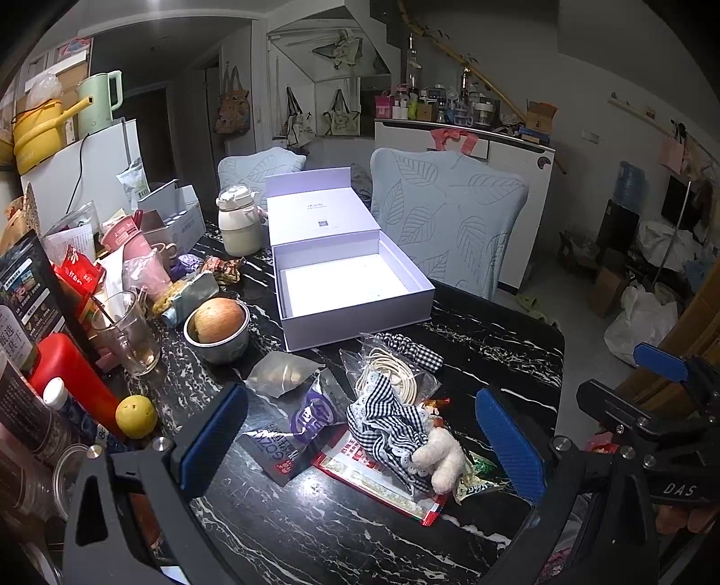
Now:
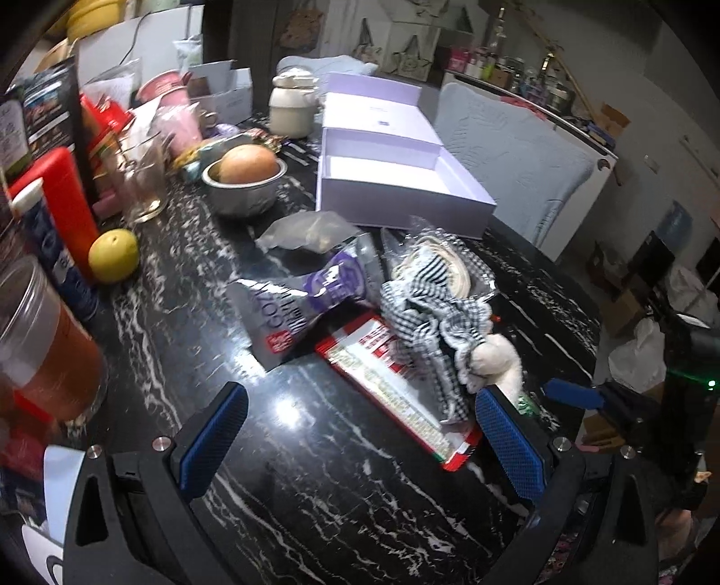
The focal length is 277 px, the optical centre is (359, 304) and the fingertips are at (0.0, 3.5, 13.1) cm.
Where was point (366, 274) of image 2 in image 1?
[333, 400]
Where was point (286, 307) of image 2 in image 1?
[282, 445]
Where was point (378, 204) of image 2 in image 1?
[332, 326]
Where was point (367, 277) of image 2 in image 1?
[335, 402]
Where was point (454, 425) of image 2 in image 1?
[422, 495]
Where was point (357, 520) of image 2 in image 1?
[369, 569]
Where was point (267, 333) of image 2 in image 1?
[275, 463]
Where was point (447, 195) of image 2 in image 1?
[387, 300]
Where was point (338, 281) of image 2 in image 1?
[313, 419]
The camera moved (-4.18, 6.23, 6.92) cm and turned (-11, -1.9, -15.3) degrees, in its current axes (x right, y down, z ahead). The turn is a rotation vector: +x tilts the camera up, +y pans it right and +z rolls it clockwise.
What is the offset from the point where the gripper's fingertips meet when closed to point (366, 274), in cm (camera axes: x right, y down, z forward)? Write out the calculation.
Match in image 1: (333, 400)
Lens distortion: too large to triangulate
Depth by eye ≈ 22.5 cm
Right of the camera = (x − centre x) × depth ÷ focal length = (366 − 359) × 22.5 ÷ 277 = 0.6 cm
Down from the camera = (y − centre y) × depth ÷ focal length = (274 − 304) × 22.5 ÷ 277 = -2.4 cm
From the fingertips = (right, down, depth) − fingertips = (0.6, -2.4, 22.5) − (0.0, 3.5, 13.1) = (0.6, -5.9, 9.4) cm
Between the fingers? no
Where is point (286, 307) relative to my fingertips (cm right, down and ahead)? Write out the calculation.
Match in image 1: (282, 445)
Lens distortion: too large to triangulate
Depth by eye ≈ 18.2 cm
Right of the camera = (x − centre x) × depth ÷ focal length = (286 − 359) × 18.2 ÷ 277 = -4.8 cm
Down from the camera = (y − centre y) × depth ÷ focal length = (307 − 304) × 18.2 ÷ 277 = 0.2 cm
From the fingertips = (right, down, depth) − fingertips = (-4.8, 0.2, 18.2) − (0.0, 3.5, 13.1) = (-4.8, -3.3, 5.1) cm
Between the fingers? no
